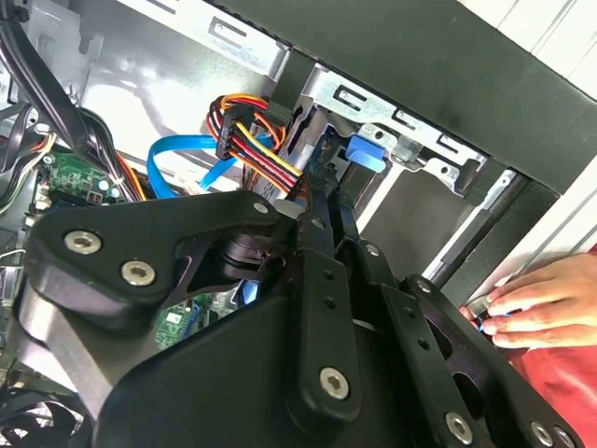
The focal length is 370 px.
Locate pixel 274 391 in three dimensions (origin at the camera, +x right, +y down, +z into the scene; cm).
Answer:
(-0.4, 3.1, 6.6)

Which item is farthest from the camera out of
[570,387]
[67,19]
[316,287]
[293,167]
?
[570,387]

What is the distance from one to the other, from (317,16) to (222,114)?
0.200 ft

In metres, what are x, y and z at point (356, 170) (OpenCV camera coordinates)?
(0.027, -0.023, 0.165)

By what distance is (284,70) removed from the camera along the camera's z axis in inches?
4.98

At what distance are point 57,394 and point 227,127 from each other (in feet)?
1.135

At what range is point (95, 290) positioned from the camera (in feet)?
0.214

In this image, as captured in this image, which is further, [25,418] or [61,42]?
[25,418]

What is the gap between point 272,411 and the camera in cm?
6.3

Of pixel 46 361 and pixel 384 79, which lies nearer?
pixel 46 361

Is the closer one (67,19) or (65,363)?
(65,363)

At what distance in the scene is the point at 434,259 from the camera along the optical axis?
0.180 metres

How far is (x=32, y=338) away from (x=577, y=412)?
2.294 ft

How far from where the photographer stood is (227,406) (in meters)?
0.060

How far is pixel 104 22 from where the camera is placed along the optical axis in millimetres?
256

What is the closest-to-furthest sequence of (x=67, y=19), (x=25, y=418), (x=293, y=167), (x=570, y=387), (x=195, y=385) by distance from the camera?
(x=195, y=385), (x=293, y=167), (x=67, y=19), (x=25, y=418), (x=570, y=387)

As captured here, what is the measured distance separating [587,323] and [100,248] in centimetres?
44.9

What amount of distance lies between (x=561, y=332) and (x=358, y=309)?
1.210ft

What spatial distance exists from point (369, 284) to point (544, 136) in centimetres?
9.9

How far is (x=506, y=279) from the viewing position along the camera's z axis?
0.428 metres

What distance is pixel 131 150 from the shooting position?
30.2cm

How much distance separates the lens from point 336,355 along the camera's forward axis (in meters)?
0.071

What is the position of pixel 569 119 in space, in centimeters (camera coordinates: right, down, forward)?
(10.6, -3.9, 14.2)
